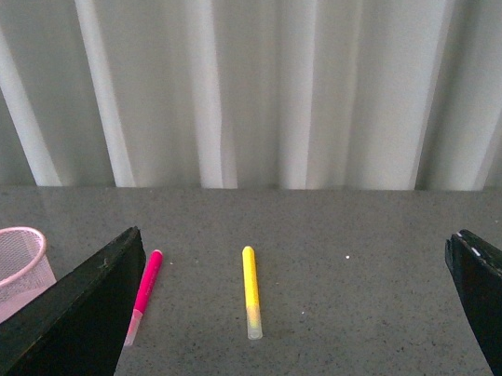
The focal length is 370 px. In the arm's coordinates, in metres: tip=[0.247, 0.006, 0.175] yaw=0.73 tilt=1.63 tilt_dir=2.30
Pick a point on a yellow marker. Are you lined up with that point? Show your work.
Yellow marker: pixel (251, 291)
Going straight down, the gripper lands: below the picture
Gap right in the picture ≈ -0.025 m
Gap up in the picture ≈ 0.238 m
Picture right, in the arm's axes = (cos(yaw), sin(yaw)) = (cos(0.73), sin(0.73)) = (0.745, 0.667)
Picture up, in the arm's axes = (-sin(yaw), cos(yaw)) = (-0.667, 0.745)
Move = gap right × picture right + gap up × picture up = -0.025 × (0.745, 0.667) + 0.238 × (-0.667, 0.745) = (-0.177, 0.161) m
Goal = tip + move = (0.247, 0.006) + (-0.177, 0.161) = (0.070, 0.167) m
Length of the move = √((-0.177)² + 0.161²) = 0.239 m
Lined up (within 0.02 m)? 0.239 ≥ 0.02, so no
